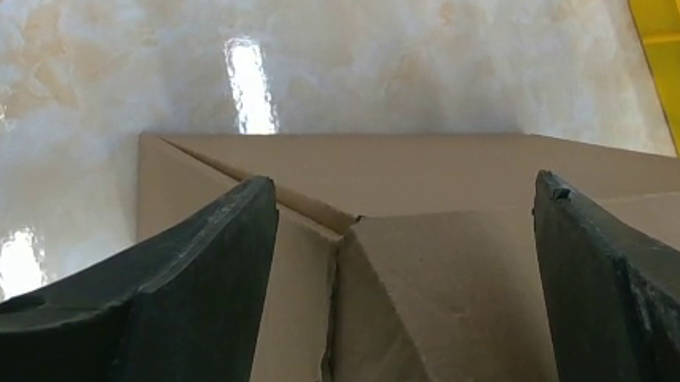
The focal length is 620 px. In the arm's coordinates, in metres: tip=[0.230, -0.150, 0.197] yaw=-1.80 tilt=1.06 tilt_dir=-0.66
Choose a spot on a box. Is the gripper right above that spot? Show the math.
Box: pixel (406, 363)
Going straight down, the gripper lands at: (332, 181)
Error right in the picture ≈ -0.012 m, ignoring height (the point only appears right of the landing spot because of the viewpoint)
Error up in the picture ≈ -0.034 m
Picture right, in the arm's axes = (cos(yaw), sin(yaw)) = (cos(-1.80), sin(-1.80)) = (-0.227, -0.974)
Picture up, in the arm's axes = (-sin(yaw), cos(yaw)) = (0.974, -0.227)
Move = error right × picture right + error up × picture up = -0.012 × (-0.227, -0.974) + (-0.034) × (0.974, -0.227) = (-0.030, 0.019) m
Goal = tip + move = (0.230, -0.150) + (-0.030, 0.019) = (0.200, -0.131) m
Length of the move = √((-0.030)² + 0.019²) = 0.036 m
Lined up (within 0.02 m)? 0.036 ≥ 0.02, so no
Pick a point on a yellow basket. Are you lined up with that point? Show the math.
Yellow basket: pixel (666, 5)
Going straight down, the gripper lands at: (332, 181)
Error right in the picture ≈ 0.356 m
Error up in the picture ≈ 0.114 m
Picture right, in the arm's axes = (cos(yaw), sin(yaw)) = (cos(-1.80), sin(-1.80)) = (-0.227, -0.974)
Picture up, in the arm's axes = (-sin(yaw), cos(yaw)) = (0.974, -0.227)
Move = error right × picture right + error up × picture up = 0.356 × (-0.227, -0.974) + 0.114 × (0.974, -0.227) = (0.030, -0.373) m
Goal = tip + move = (0.230, -0.150) + (0.030, -0.373) = (0.260, -0.523) m
Length of the move = √(0.030² + (-0.373)²) = 0.374 m
Lined up (within 0.02 m)? 0.374 ≥ 0.02, so no
